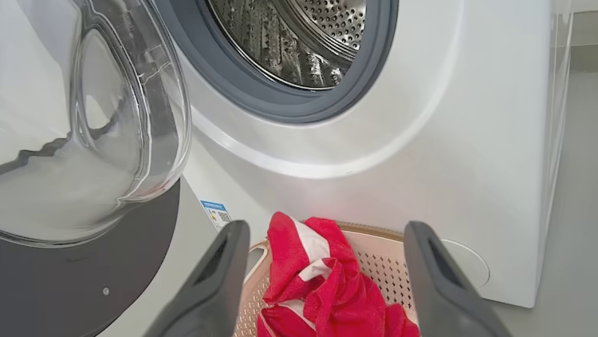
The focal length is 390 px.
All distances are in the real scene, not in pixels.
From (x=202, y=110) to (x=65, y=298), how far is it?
1.150 ft

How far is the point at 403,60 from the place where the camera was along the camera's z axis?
16.77 inches

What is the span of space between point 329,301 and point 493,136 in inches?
10.55

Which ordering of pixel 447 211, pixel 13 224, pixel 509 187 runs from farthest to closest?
pixel 447 211
pixel 509 187
pixel 13 224

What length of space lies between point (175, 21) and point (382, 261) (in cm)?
45.5

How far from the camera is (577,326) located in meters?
0.50

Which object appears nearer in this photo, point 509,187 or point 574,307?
point 509,187

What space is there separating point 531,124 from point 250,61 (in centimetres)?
43.1

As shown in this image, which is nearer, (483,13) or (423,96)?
(483,13)

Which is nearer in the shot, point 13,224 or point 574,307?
point 13,224

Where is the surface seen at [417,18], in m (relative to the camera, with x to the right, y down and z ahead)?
(0.116, -0.147, 0.392)

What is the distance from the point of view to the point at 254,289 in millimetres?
579

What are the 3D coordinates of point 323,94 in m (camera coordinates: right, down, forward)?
(0.030, -0.094, 0.511)

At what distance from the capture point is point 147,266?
476mm

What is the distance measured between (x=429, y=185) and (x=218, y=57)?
36.3 cm

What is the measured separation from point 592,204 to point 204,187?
70.9 centimetres

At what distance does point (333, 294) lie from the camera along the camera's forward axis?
1.563ft

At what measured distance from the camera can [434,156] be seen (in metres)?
0.45

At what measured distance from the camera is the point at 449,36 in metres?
0.38

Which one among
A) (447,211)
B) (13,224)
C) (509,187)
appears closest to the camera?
(13,224)

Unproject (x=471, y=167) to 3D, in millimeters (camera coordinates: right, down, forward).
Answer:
(193, -1, 432)

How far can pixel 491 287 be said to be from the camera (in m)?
0.52

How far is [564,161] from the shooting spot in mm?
769
